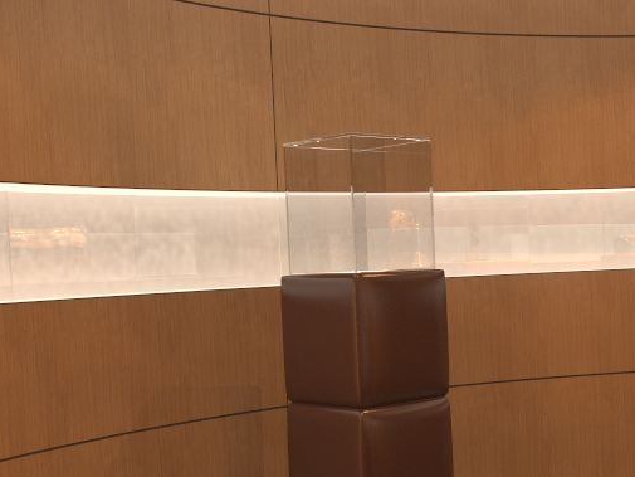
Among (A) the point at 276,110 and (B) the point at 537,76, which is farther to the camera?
(B) the point at 537,76

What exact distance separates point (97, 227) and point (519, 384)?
2227mm

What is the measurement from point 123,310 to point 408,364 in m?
1.09

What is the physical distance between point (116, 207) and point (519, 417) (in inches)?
88.0

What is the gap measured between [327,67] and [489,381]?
5.45 ft

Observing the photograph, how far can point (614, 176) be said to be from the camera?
17.8 feet

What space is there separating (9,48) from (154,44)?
67 centimetres

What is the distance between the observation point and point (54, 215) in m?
4.05

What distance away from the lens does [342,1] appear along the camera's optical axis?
16.5 feet

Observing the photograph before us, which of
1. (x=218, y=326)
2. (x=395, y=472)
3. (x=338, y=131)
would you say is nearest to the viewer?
(x=395, y=472)

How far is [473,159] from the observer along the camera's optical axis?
5283 millimetres

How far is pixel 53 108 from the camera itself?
4.06 m

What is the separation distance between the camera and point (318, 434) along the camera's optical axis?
13.5ft

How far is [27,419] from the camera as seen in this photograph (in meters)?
3.88

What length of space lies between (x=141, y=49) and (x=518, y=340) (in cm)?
223

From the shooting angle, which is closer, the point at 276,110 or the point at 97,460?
the point at 97,460

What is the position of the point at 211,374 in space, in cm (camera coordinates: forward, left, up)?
(456, 42, -55)

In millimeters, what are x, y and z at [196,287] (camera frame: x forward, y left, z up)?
(4536, 479, -198)

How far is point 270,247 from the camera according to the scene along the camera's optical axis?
4785 mm

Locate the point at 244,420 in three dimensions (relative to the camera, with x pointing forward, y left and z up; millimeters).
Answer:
(4656, 302, -758)

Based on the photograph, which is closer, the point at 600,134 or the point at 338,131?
the point at 338,131

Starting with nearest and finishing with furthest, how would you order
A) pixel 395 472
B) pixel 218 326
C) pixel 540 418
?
1. pixel 395 472
2. pixel 218 326
3. pixel 540 418

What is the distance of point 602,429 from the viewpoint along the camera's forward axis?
539cm
